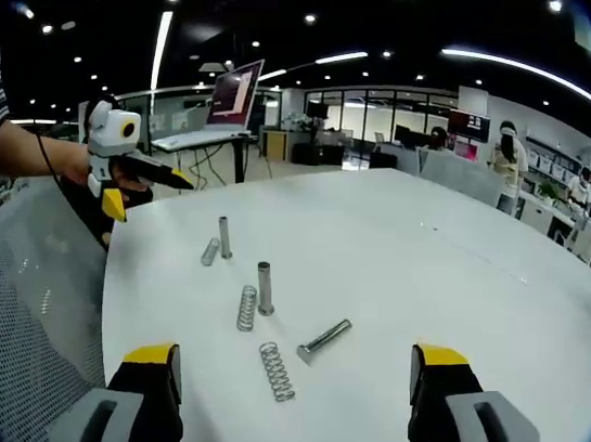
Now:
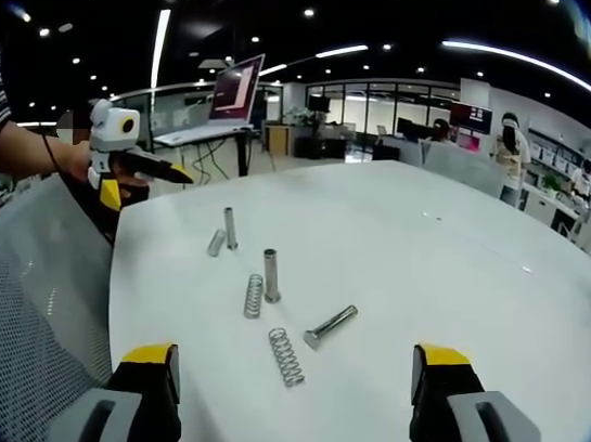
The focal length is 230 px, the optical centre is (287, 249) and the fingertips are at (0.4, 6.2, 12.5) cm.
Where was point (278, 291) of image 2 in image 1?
[271, 304]
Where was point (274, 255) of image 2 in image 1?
[268, 268]
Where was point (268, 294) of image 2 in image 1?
[261, 306]
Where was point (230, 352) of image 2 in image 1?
[222, 365]
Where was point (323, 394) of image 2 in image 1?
[315, 408]
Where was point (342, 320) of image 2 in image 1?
[336, 334]
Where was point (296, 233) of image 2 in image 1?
[291, 243]
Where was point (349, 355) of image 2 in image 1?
[343, 369]
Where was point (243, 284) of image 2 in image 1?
[236, 295]
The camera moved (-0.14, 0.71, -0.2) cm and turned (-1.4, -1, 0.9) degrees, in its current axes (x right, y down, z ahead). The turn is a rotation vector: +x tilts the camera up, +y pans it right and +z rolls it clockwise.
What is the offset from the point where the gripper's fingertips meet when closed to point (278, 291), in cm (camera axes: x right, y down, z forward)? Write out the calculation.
Match in image 1: (271, 304)
Lens distortion: small
Without the rotation = (271, 304) rotated by (1.4, 1, -0.9) degrees = (276, 298)
Parallax in y = 298 − 291 = 7 px, too small to triangulate
Depth ≈ 23.4 cm
Right of the camera ≈ -1.0 cm
Down from the camera ≈ 4.4 cm
Offset = (right, down, depth) − fingertips = (-1.0, 4.4, 23.4) − (0.4, 6.2, 12.5) = (-1.4, -1.8, 10.9) cm
Between the fingers? no
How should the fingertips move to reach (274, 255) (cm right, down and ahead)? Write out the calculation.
Match in image 1: (268, 268)
Lens distortion: small
Without the rotation = (268, 268) rotated by (1.4, 1, -0.9) degrees = (272, 263)
Parallax in y = 263 − 255 = 8 px, too small to triangulate
Depth ≈ 20.7 cm
Right of the camera = (x − centre x) × depth ÷ focal length = (274 − 287) × 20.7 ÷ 230 = -1.2 cm
Down from the camera = (y − centre y) × depth ÷ focal length = (255 − 249) × 20.7 ÷ 230 = 0.5 cm
Offset = (right, down, depth) − fingertips = (-1.2, 0.5, 20.7) − (0.4, 6.2, 12.5) = (-1.6, -5.7, 8.2) cm
Between the fingers? no
